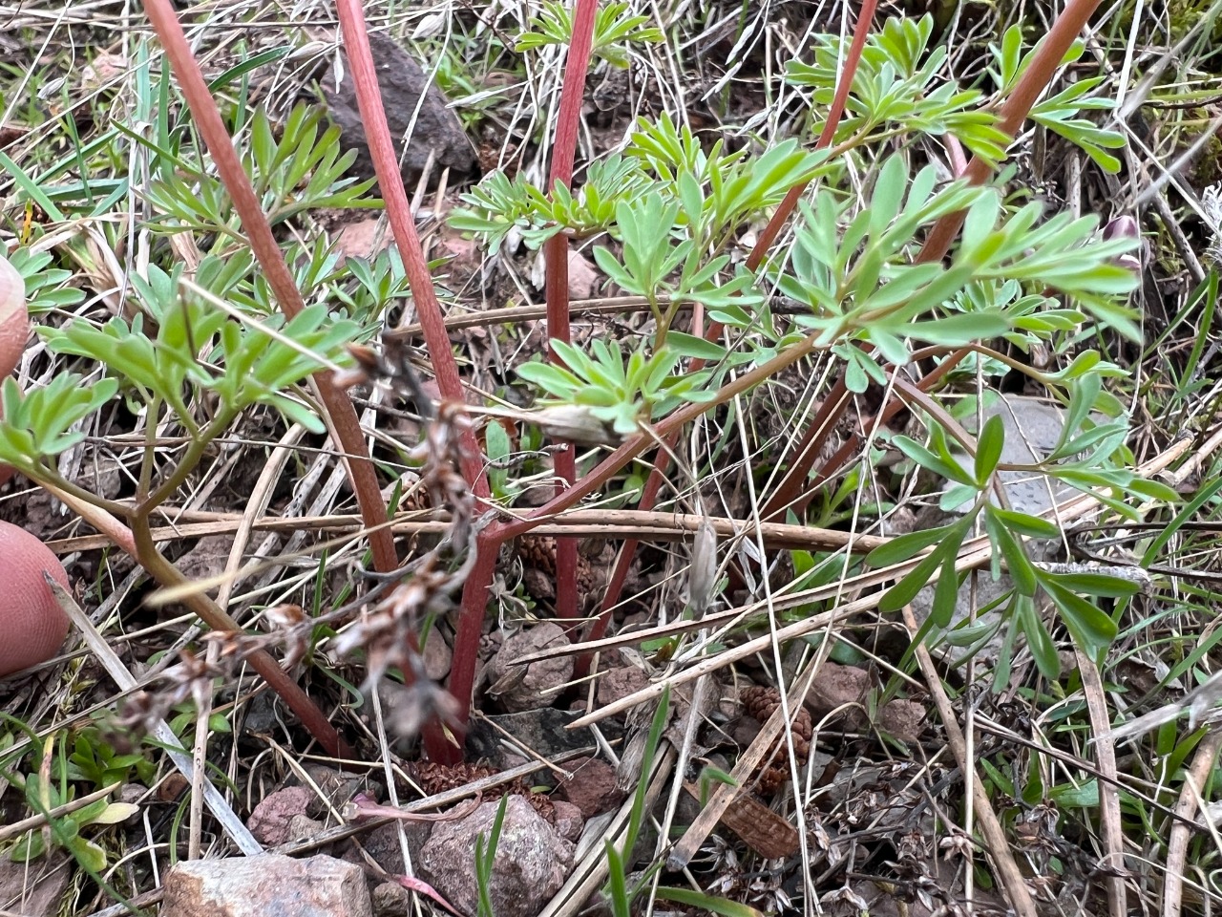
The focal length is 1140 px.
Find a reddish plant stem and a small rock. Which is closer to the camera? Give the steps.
Reddish plant stem: pixel (256, 659), depth ~ 13.5 cm
Small rock: pixel (400, 115), depth ~ 22.8 cm
Depths: 13.5 < 22.8
Closer to the camera: reddish plant stem
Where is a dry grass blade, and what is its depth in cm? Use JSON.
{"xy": [159, 726], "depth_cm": 15.1}
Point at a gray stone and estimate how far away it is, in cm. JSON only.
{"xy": [1021, 498], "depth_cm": 19.2}
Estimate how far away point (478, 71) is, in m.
0.248
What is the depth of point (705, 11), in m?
0.239
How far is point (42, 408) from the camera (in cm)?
10.9
